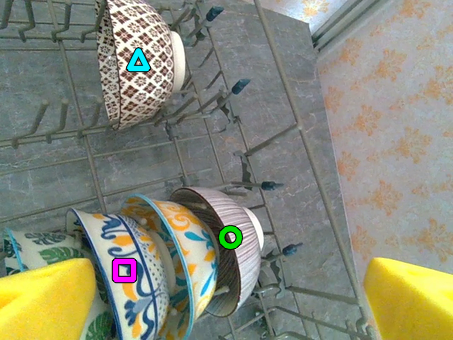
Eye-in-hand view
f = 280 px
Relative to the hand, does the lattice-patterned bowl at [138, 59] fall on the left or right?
left
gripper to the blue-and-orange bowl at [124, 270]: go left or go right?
left
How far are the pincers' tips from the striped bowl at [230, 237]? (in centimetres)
10.4cm
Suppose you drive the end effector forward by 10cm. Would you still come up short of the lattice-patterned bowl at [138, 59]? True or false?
true
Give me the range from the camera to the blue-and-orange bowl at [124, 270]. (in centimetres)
16.2cm
